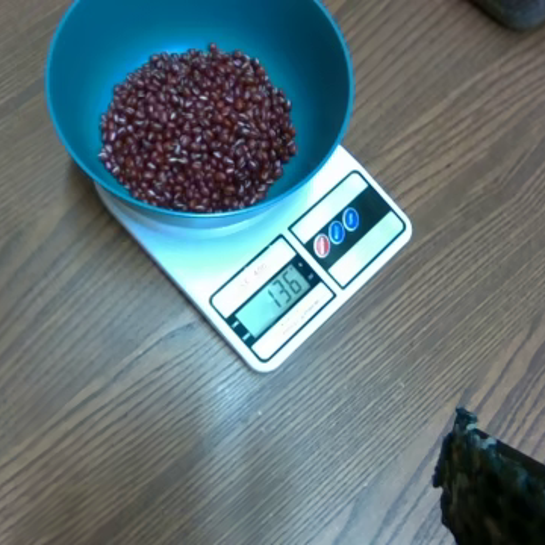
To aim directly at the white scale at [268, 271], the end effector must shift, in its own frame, down.
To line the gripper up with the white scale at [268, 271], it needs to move 1.5 inches right.
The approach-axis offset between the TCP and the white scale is 8.7 inches.
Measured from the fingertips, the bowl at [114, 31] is 11.2 inches away.
